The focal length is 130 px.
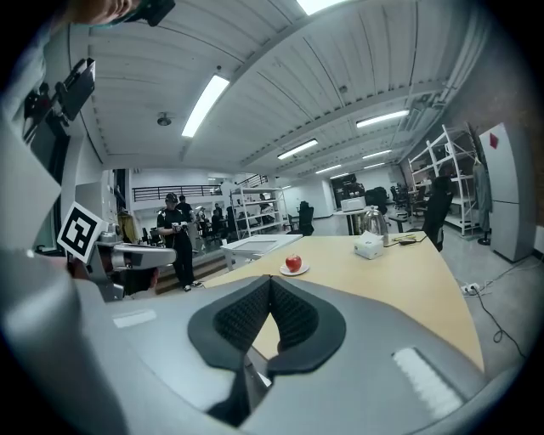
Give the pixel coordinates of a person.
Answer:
[179, 234]

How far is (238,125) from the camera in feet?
7.326

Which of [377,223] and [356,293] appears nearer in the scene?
[356,293]

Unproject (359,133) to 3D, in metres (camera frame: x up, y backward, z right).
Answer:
(2.387, -3.045, 2.598)

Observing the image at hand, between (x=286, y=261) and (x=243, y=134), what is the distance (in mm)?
2905

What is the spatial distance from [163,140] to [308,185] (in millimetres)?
5250

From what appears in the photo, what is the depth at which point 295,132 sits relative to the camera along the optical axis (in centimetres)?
273.4

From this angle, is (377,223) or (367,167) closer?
(377,223)

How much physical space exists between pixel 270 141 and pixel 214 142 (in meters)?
1.370

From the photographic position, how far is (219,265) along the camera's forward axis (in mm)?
2566

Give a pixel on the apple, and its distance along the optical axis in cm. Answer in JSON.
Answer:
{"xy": [293, 262], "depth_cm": 58.3}

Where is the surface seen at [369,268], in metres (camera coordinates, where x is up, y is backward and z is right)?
(-0.233, -0.451, 0.412)

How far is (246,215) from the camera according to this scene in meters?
3.405

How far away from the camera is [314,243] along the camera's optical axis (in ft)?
3.208

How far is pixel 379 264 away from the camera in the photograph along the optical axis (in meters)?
0.446

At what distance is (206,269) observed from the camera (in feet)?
7.882

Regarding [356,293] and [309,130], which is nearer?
[356,293]

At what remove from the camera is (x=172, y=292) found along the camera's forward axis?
5.577 feet

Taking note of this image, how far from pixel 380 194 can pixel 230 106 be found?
419.7 cm
